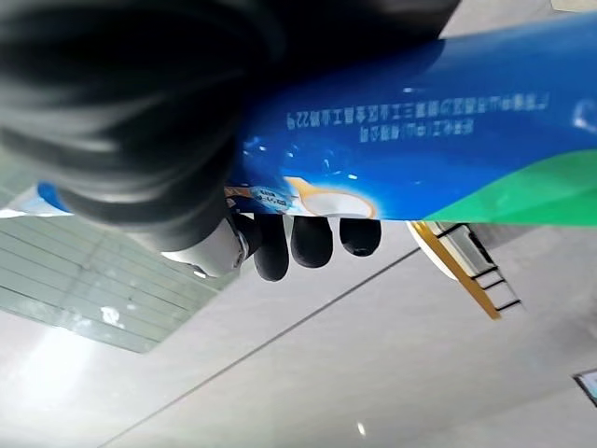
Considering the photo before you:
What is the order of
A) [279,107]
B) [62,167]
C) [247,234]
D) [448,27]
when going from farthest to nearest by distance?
[448,27] → [247,234] → [279,107] → [62,167]

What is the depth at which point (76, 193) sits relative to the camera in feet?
0.213

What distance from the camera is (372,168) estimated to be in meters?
0.080

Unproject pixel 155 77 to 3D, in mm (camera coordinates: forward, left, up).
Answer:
(48, 21, 27)

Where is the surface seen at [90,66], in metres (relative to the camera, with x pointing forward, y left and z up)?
(0.041, 0.027, 0.024)

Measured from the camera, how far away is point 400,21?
0.062 metres

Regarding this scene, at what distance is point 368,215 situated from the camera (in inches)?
3.92

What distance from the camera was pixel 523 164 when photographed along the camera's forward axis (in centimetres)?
6.4

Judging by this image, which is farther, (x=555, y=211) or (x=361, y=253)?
(x=361, y=253)

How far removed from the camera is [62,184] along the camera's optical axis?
6.2cm

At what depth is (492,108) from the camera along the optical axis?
0.061 metres

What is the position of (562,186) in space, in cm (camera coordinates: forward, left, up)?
(6.6, -6.3, 1.2)

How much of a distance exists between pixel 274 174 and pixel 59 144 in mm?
53

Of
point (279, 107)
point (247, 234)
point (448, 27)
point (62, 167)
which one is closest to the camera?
point (62, 167)

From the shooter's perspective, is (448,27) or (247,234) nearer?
(247,234)

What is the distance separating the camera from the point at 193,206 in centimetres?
7.4

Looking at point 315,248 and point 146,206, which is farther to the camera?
point 315,248

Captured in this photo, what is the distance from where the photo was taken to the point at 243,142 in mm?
86
